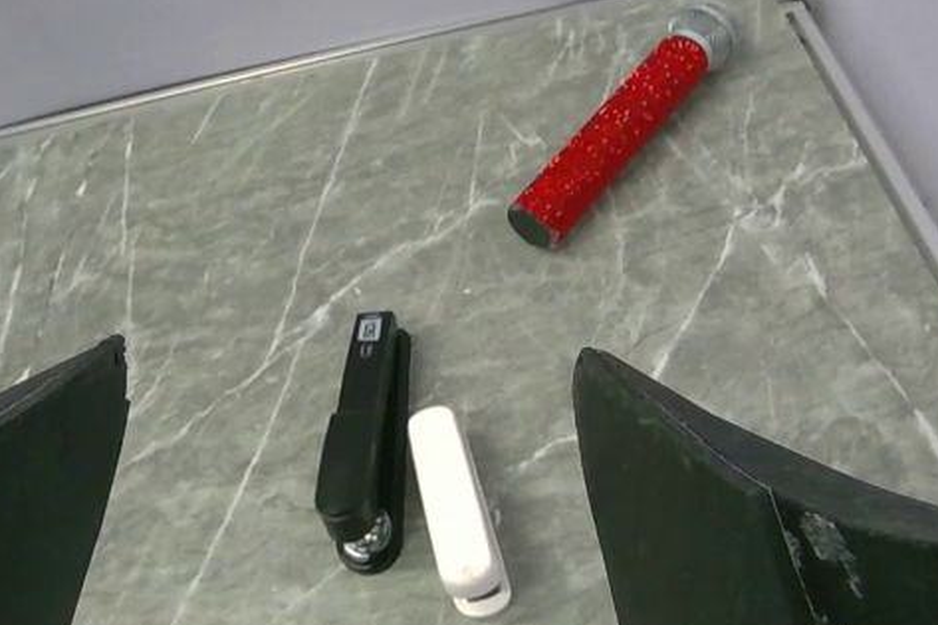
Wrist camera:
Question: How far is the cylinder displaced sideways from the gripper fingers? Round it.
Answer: right: 16cm

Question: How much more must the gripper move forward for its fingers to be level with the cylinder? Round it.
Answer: 32cm

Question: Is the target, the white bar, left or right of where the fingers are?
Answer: right

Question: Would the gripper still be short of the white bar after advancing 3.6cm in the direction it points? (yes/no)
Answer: yes

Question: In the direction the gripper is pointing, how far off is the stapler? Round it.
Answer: 11cm

